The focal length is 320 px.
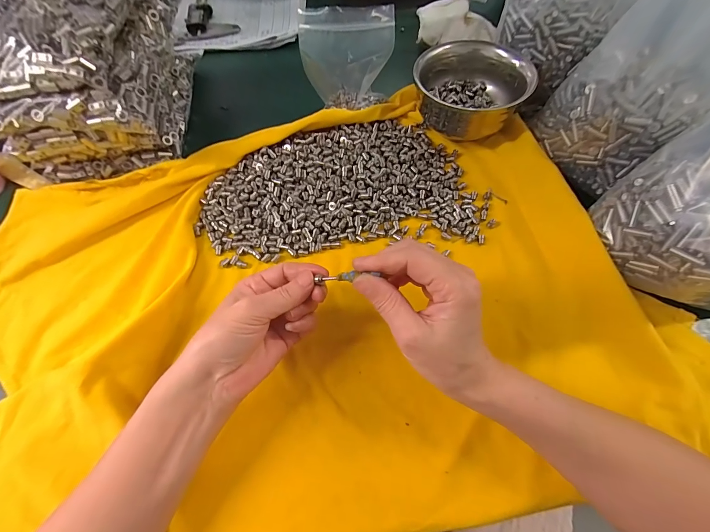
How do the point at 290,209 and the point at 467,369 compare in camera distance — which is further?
the point at 290,209

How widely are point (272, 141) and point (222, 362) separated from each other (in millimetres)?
259

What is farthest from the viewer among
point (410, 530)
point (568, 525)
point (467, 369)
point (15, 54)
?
point (568, 525)

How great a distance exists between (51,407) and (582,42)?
0.580 metres

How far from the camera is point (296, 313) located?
0.234 meters

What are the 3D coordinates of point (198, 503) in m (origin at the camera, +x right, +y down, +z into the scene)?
(-0.113, 0.172, 0.232)

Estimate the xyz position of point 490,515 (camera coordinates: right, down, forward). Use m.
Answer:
(0.095, 0.175, 0.226)

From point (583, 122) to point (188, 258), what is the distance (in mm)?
391

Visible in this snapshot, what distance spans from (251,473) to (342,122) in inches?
13.91

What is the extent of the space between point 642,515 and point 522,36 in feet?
1.387

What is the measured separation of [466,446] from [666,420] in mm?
152

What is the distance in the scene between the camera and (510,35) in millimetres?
356

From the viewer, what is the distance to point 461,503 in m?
0.229

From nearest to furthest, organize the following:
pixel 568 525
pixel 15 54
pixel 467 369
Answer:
pixel 467 369, pixel 15 54, pixel 568 525

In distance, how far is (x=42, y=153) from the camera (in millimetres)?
326

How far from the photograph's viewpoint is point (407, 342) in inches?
7.66

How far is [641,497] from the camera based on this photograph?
191mm

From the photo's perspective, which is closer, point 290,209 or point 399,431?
point 399,431

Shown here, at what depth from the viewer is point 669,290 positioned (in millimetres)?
257

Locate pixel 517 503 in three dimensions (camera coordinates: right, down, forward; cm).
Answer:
(11.5, 16.7, 22.6)

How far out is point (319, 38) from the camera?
326 millimetres

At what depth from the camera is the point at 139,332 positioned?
0.865 ft

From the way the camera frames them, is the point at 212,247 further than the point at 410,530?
Yes
